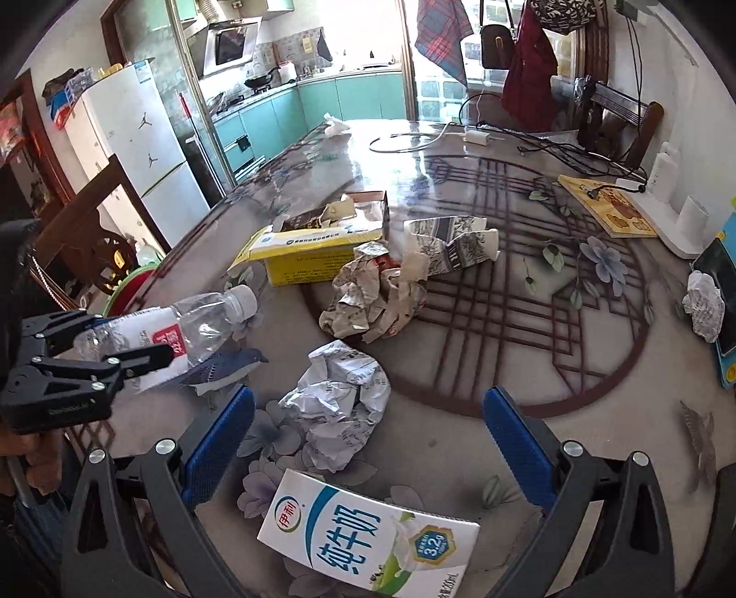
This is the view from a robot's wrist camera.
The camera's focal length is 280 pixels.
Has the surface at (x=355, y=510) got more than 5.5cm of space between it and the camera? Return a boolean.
true

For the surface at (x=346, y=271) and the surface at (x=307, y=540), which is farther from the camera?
the surface at (x=346, y=271)

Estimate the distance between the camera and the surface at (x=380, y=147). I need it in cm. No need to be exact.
approx. 48cm

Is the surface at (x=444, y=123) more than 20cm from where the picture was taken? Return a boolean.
true

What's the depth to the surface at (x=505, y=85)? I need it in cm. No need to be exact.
approx. 66cm

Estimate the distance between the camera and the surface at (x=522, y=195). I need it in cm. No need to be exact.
approx. 33cm

